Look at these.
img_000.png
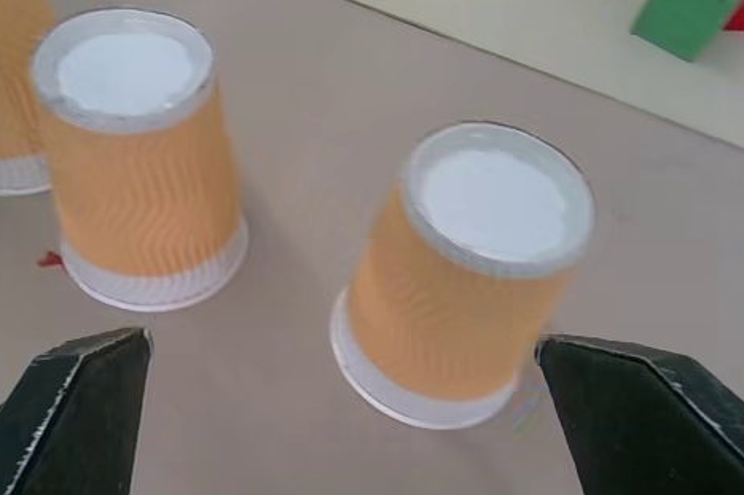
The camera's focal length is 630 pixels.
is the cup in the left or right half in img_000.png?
right
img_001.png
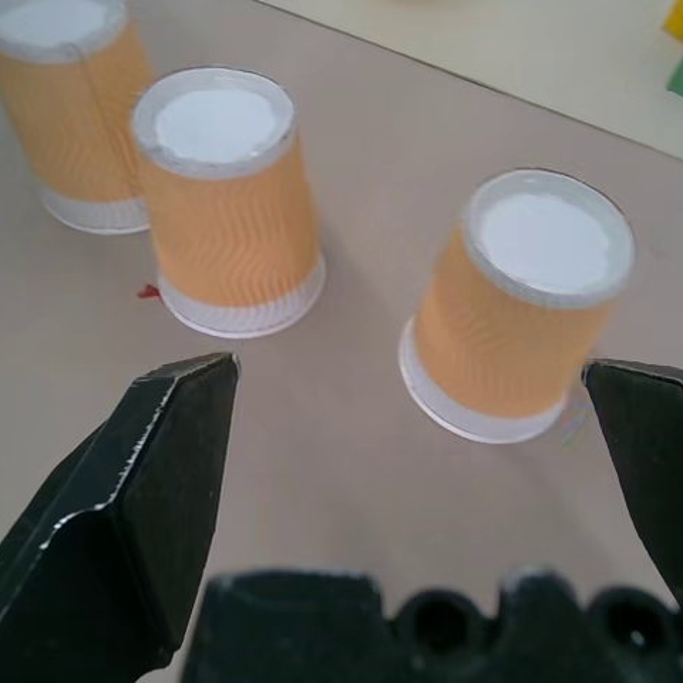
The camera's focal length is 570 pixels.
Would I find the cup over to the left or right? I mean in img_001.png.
right
